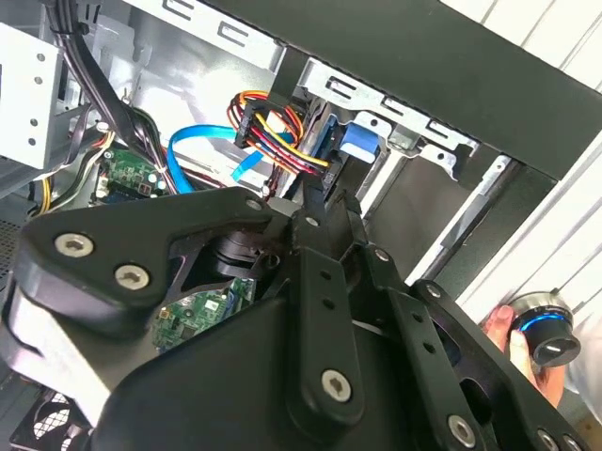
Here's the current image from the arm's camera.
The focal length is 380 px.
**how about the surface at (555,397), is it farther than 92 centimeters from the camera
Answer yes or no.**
No.

